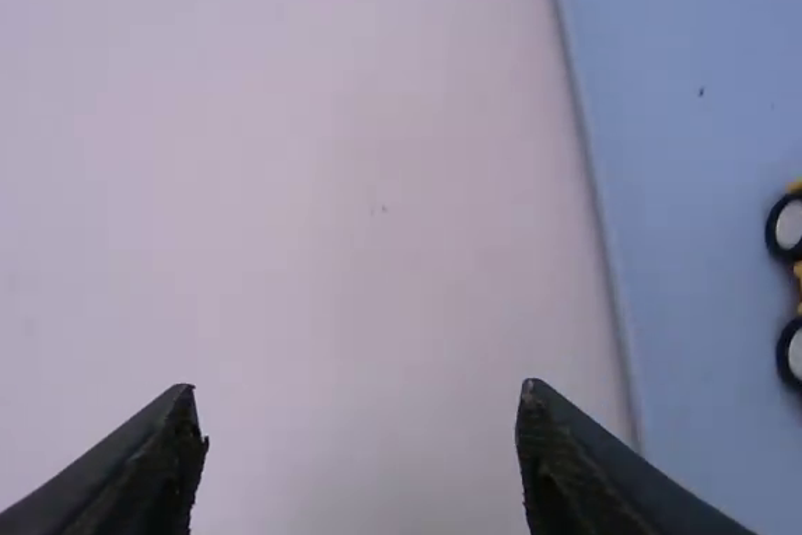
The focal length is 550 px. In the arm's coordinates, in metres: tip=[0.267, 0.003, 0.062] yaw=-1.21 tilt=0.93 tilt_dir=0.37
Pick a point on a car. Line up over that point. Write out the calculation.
Car: pixel (781, 231)
Going straight down, the gripper lands at: (364, 452)
Offset right in the picture ~ 0.161 m
Offset up in the picture ~ 0.075 m
Picture right, in the arm's axes = (cos(yaw), sin(yaw)) = (cos(-1.21), sin(-1.21)) = (0.353, -0.936)
Picture up, in the arm's axes = (-sin(yaw), cos(yaw)) = (0.936, 0.353)
Move = offset right * picture right + offset up * picture up = 0.161 * (0.353, -0.936) + 0.075 * (0.936, 0.353) = (0.127, -0.124) m
Target = tip + move = (0.267, 0.003) + (0.127, -0.124) = (0.394, -0.121) m
Distance to move = sqrt(0.127**2 + (-0.124)**2) = 0.177 m
Lined up before moving (within 0.02 m)? 0.177 >= 0.02, so no
